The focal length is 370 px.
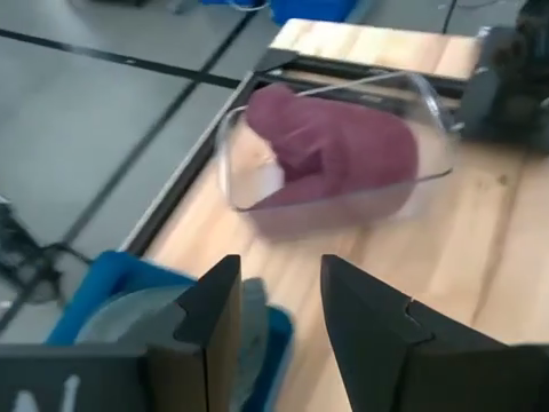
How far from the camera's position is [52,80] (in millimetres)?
2239

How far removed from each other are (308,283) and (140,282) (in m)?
0.202

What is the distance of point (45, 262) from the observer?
1231 mm

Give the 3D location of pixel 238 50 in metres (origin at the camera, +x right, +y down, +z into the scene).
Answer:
(-0.205, -0.867, 2.069)

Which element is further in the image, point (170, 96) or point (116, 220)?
point (170, 96)

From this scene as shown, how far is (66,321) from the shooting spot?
397 mm

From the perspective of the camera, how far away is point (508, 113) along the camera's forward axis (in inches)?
18.32

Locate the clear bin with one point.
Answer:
[337,155]

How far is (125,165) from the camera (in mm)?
1754

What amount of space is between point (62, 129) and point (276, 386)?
2107mm

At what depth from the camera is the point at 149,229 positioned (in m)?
0.501

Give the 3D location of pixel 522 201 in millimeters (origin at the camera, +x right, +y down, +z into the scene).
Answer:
(283, -4, 442)

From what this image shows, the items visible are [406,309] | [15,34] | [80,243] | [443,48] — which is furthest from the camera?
[15,34]

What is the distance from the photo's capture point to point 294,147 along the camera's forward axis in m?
0.380

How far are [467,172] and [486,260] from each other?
0.384 feet

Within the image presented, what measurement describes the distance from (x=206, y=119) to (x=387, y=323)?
184.6 centimetres

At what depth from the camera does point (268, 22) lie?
7.086 feet

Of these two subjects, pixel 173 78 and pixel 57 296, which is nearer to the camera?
pixel 57 296
